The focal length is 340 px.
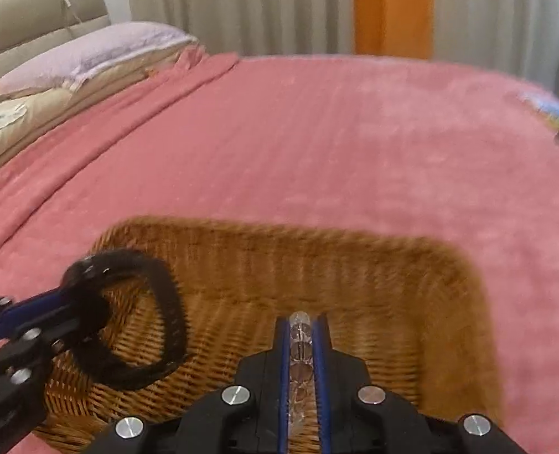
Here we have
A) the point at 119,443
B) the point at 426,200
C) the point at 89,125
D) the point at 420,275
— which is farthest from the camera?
the point at 89,125

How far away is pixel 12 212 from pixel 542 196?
2.575 ft

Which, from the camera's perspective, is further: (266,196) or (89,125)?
(89,125)

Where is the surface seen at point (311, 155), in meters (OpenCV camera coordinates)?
(0.044, -0.100, 0.470)

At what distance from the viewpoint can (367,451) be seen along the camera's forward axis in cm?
6.3

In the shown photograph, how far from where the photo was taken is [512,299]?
235 millimetres

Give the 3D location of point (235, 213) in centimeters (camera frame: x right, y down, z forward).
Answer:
(-4.8, -1.4, 37.2)

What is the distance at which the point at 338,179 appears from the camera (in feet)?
1.34

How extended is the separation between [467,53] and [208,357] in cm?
193.1

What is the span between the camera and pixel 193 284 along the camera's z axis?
0.27 metres

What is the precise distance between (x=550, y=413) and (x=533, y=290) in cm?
12.1

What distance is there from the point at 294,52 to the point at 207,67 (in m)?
0.84

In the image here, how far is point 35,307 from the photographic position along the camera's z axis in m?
0.13

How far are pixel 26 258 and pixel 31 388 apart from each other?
1.197ft

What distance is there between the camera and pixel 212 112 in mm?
690

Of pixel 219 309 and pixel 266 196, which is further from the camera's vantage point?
pixel 266 196

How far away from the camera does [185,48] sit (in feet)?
3.85

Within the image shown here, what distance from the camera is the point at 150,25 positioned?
1.09m

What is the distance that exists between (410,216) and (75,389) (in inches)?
13.54

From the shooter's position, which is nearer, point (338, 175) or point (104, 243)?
point (104, 243)

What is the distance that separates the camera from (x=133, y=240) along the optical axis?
0.27 meters

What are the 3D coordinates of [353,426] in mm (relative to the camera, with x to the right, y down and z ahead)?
(17, 47, 70)

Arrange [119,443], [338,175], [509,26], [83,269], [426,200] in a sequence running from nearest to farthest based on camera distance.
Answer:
[119,443] → [83,269] → [426,200] → [338,175] → [509,26]
